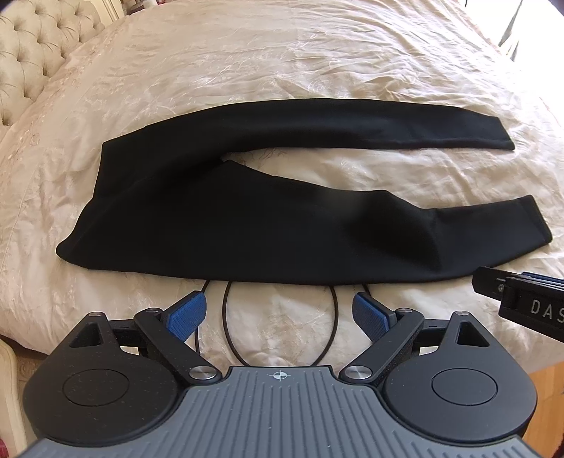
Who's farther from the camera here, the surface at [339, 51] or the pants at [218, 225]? the surface at [339, 51]
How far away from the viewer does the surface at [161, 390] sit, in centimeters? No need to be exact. 5 cm
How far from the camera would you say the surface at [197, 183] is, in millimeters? 365 mm
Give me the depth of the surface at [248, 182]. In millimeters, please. 355 mm
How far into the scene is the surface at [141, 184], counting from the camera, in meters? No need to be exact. 0.36 m
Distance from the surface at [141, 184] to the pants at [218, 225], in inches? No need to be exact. 6 in
